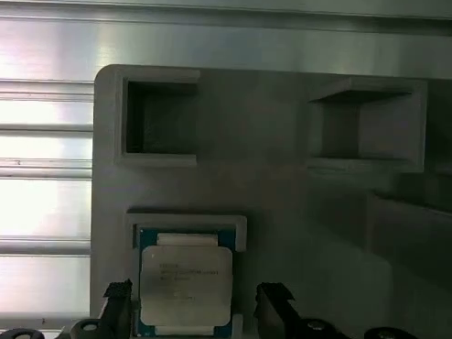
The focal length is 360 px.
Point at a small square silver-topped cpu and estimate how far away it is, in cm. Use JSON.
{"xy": [185, 280], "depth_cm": 16.9}
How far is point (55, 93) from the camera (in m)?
0.18
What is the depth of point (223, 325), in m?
0.17
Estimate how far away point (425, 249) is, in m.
0.15
